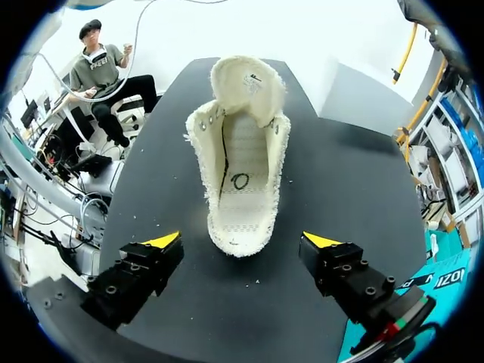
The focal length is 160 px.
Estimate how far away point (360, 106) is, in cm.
25.8
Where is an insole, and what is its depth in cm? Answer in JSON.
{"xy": [243, 206], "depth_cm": 19.3}
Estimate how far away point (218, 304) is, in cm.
14.3
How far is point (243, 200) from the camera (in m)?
0.196
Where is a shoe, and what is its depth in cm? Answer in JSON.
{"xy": [237, 136], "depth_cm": 25.1}
